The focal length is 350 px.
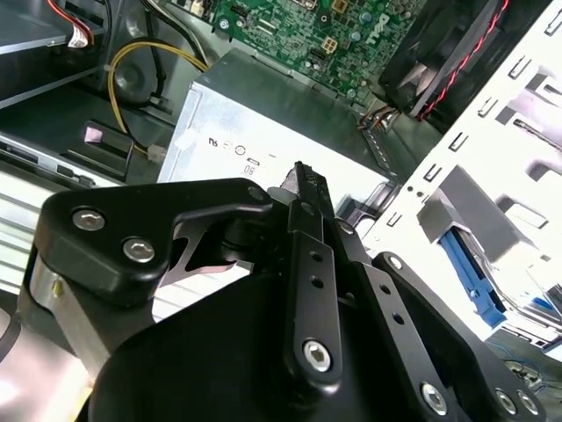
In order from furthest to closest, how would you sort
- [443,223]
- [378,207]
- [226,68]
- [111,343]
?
1. [443,223]
2. [226,68]
3. [378,207]
4. [111,343]

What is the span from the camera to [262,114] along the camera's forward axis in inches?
7.99

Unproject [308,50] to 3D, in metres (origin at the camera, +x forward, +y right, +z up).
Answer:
(0.311, 0.026, 0.142)

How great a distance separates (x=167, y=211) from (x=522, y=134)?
1.287ft

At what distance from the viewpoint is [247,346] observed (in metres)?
0.07

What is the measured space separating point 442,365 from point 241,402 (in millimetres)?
60

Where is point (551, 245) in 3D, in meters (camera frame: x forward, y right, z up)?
(0.436, 0.345, -0.047)

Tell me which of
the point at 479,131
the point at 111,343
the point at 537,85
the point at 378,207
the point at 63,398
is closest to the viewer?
the point at 111,343

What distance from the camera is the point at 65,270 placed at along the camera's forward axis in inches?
2.83

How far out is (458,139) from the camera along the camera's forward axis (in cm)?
19.1

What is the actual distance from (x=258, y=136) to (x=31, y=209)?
0.528 ft

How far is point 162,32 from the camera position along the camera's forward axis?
1.033 feet

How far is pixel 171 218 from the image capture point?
0.286 feet

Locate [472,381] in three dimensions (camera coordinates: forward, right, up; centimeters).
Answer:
(8.0, 4.5, -4.0)

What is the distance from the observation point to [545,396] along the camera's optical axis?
1.99 meters

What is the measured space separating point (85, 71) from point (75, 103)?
0.03 m

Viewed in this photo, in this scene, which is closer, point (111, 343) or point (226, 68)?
point (111, 343)

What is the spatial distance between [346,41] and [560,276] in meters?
0.43

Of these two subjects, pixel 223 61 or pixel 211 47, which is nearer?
pixel 223 61

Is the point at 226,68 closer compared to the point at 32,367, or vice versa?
the point at 226,68

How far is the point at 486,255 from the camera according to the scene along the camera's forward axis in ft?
0.92

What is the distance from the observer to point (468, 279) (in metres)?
0.33

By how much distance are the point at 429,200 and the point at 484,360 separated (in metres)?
0.34
